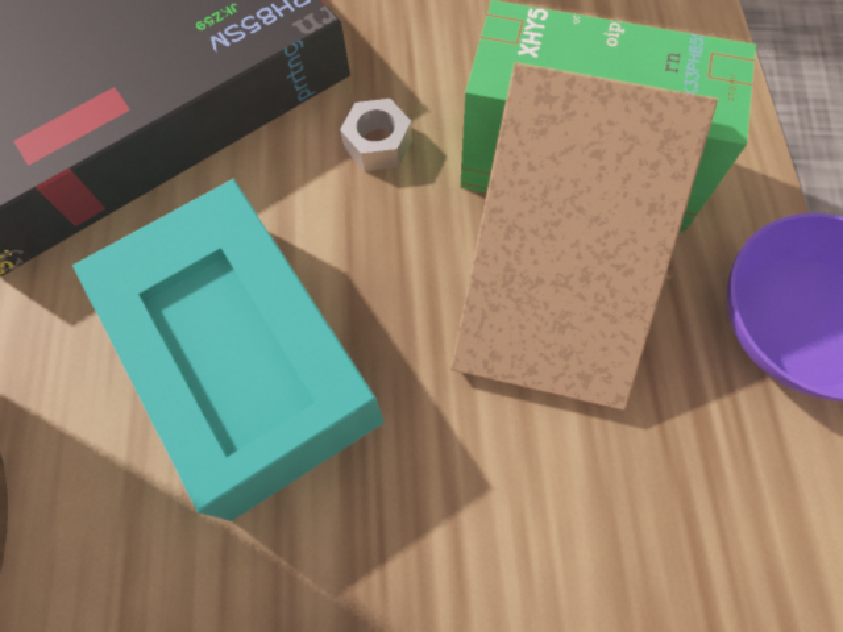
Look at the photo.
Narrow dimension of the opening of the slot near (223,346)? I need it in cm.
2.4
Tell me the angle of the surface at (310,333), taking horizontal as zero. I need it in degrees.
0
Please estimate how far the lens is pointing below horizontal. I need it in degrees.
68
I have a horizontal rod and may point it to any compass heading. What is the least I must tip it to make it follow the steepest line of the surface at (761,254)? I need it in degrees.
57
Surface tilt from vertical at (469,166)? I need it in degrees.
0
